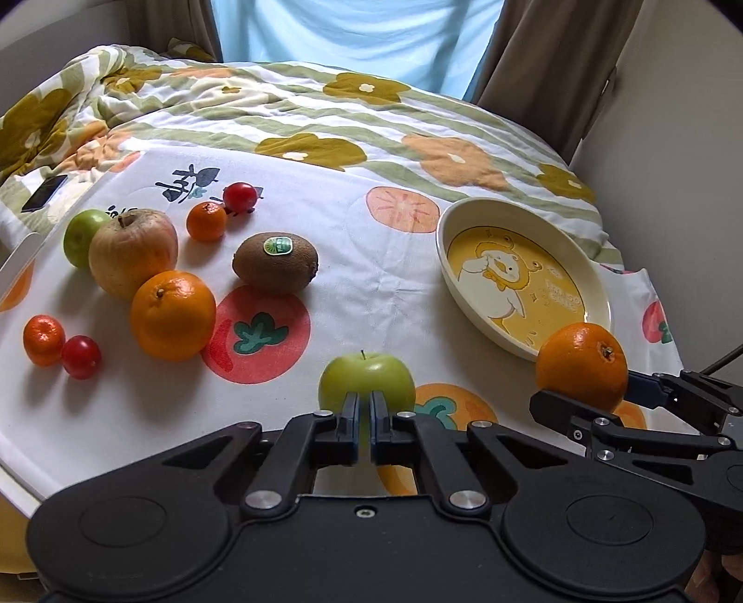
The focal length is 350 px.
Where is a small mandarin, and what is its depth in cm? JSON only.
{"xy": [206, 221], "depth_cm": 25.8}
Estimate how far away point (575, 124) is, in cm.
106.3
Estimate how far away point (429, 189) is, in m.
0.689
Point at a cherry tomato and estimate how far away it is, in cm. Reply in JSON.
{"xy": [239, 196], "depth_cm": 28.6}
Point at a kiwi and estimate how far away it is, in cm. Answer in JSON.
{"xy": [276, 263], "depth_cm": 23.3}
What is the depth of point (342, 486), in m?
0.192
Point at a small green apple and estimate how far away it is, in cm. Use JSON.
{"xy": [79, 235], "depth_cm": 20.2}
